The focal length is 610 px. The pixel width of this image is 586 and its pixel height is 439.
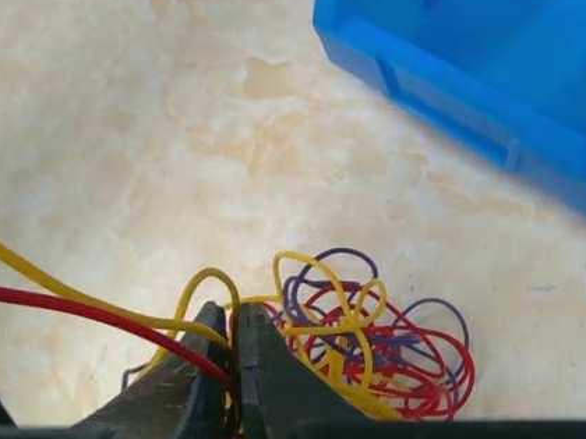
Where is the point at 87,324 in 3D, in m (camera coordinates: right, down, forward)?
(-0.117, 0.060, 0.335)

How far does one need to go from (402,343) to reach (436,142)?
0.103 m

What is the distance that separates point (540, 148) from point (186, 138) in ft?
0.667

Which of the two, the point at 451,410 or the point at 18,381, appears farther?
the point at 18,381

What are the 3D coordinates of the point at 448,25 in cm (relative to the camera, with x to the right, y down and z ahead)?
(8.2, -10.3, 32.7)

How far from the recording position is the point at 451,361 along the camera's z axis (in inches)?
10.56

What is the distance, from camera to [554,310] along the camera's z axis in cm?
26.4

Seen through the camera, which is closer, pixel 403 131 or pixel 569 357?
pixel 569 357

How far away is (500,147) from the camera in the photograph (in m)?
0.261

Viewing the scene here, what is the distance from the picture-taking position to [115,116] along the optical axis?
38.6cm

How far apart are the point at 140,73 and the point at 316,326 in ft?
0.710

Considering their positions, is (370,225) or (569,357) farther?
(370,225)

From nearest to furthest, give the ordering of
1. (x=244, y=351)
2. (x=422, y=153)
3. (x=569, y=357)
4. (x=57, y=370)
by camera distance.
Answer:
(x=244, y=351) → (x=569, y=357) → (x=422, y=153) → (x=57, y=370)

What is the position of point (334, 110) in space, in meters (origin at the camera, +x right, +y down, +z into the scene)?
(0.022, -0.060, 0.335)

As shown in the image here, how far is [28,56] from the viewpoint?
1.430ft

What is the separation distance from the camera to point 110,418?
0.077 m

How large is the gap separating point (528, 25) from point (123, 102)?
0.793 feet

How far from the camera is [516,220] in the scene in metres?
0.283

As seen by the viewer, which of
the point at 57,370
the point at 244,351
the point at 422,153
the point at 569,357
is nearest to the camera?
the point at 244,351

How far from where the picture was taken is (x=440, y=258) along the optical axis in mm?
287

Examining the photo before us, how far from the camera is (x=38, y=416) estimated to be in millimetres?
323

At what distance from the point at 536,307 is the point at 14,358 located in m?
0.282
